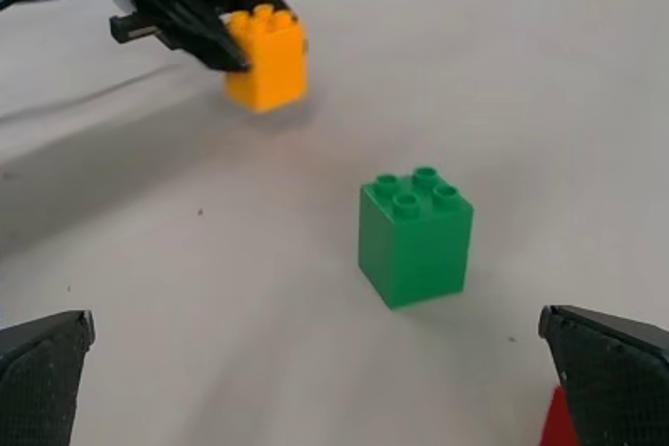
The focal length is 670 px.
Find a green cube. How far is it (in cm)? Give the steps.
Position in the image: (416, 220)
Edges: (415, 170), (415, 300)
Size in pixels = 300 − 170 = 130 px
True size ≈ 4.8 cm
Distance from the camera = focal length × true size ÷ size in pixels = 670 × 4.8 ÷ 130 = 24.7 cm
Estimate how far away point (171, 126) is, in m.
0.383
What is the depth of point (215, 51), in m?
0.352
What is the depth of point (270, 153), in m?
0.348
